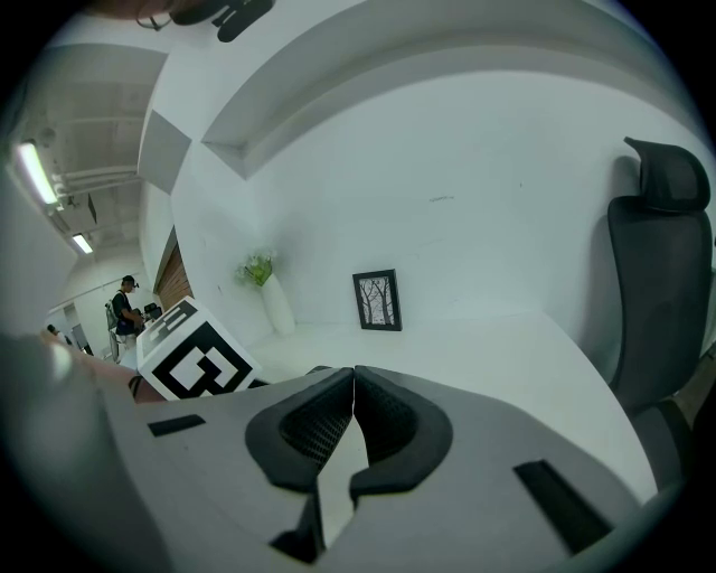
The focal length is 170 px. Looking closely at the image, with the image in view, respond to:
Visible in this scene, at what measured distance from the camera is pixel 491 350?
0.248 meters

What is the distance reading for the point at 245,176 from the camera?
483 millimetres

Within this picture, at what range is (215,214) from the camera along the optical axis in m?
0.404

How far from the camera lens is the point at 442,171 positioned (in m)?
0.292

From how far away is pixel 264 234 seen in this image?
0.524m

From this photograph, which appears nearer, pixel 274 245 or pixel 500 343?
pixel 500 343

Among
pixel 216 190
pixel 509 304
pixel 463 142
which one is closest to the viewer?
pixel 463 142

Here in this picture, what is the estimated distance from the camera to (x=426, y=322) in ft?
1.316

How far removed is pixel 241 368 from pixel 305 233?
1.369 ft

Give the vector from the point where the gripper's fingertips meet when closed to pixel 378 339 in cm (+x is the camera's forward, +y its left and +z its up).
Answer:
(28.4, -5.5, -8.0)

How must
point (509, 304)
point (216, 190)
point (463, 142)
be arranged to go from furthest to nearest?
1. point (216, 190)
2. point (509, 304)
3. point (463, 142)

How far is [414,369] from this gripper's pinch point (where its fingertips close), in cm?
22.0

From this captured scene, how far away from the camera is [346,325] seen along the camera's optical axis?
498 mm

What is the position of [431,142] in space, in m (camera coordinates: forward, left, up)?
(0.278, -0.152, 0.297)

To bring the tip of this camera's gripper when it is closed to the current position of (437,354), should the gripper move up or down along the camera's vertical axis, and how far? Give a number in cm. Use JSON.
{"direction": "down", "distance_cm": 8.0}

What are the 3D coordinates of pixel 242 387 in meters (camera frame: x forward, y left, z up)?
(0.099, 0.087, -0.077)

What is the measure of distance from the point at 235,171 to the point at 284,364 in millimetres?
647

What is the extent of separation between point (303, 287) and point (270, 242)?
0.639 feet

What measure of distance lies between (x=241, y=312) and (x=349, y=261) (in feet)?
1.235

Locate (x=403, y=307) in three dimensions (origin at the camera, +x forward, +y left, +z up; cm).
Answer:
(41.4, -11.2, -5.9)

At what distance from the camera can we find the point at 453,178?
0.288 m

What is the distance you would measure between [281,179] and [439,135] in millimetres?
436

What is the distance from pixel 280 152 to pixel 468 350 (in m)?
0.697

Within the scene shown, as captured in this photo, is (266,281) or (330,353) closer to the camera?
(330,353)

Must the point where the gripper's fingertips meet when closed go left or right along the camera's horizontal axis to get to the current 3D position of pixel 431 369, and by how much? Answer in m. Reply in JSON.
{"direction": "right", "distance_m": 0.132}

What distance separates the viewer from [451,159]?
276 millimetres

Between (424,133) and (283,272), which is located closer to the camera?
(424,133)
